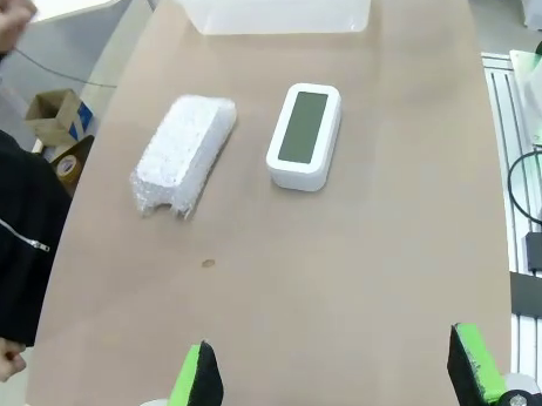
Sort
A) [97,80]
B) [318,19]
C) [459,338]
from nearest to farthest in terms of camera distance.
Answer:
[459,338] → [318,19] → [97,80]

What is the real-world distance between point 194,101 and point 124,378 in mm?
369

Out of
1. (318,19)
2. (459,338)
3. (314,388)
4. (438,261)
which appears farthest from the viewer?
(318,19)

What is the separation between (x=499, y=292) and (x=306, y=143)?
28.6 centimetres

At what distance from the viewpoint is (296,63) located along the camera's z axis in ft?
2.072

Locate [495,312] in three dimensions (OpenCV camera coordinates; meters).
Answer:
(0.248, 0.121, 0.415)

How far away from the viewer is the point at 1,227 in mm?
533

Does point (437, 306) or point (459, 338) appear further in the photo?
point (437, 306)

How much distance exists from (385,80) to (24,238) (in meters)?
0.593

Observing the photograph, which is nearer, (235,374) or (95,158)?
(235,374)

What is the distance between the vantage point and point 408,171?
51.3cm

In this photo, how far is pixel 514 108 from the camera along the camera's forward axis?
27.24 inches

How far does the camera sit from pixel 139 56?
717 mm

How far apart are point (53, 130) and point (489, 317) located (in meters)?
1.952

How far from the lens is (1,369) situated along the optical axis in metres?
0.584

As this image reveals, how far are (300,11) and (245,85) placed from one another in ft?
0.473

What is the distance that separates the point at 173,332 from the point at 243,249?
13.1 cm

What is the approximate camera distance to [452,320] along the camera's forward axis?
0.422 meters

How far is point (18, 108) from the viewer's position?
1.769 m

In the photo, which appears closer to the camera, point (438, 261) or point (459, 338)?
point (459, 338)

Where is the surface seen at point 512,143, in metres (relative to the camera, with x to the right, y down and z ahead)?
(0.422, -0.109, 0.660)

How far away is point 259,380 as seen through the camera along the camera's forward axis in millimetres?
435

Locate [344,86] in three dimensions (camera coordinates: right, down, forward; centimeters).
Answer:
(10.4, -17.0, 59.4)
